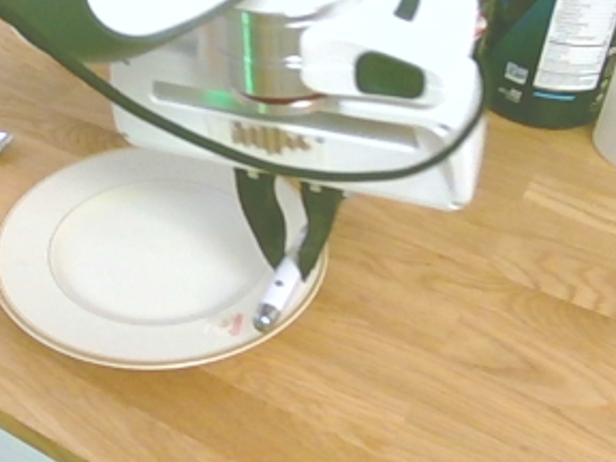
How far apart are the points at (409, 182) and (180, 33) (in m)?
0.172
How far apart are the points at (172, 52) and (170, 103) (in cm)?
3.5
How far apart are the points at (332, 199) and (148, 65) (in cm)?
12.3
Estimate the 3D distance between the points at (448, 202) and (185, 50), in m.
0.149
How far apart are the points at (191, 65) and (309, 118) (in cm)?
6.4
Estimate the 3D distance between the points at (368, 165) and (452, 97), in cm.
7.3
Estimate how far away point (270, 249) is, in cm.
51.0
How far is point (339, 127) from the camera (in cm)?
41.0
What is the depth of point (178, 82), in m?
0.434
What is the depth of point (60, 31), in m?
0.281
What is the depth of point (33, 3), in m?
0.273
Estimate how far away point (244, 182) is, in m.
0.476
